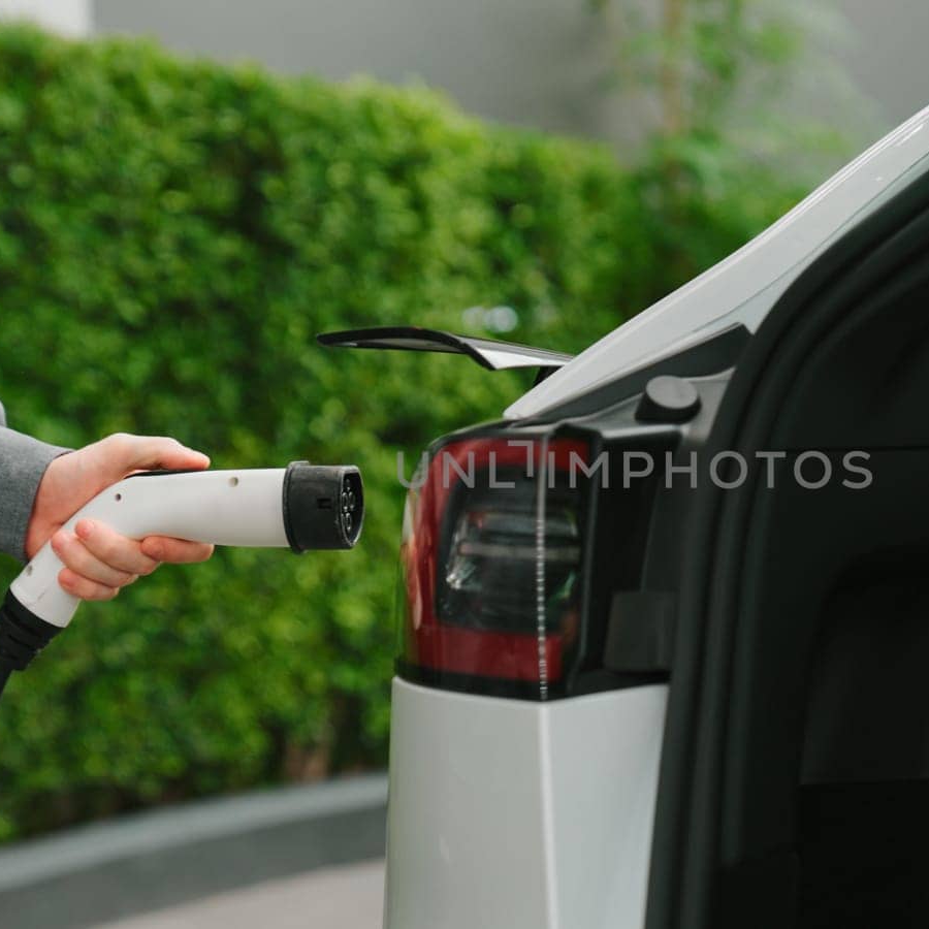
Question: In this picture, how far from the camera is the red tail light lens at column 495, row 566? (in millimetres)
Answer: 1465 millimetres.

